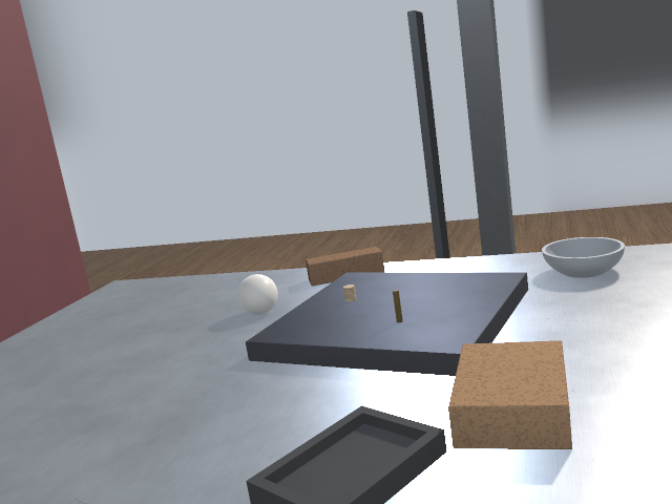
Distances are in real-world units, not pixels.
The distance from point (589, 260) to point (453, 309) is 16.2 centimetres.
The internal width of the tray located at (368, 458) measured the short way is 5.3 centimetres.
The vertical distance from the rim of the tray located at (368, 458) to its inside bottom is 0.8 centimetres.
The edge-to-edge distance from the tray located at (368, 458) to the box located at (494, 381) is 0.5 centimetres.
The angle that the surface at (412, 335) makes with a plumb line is 90°.
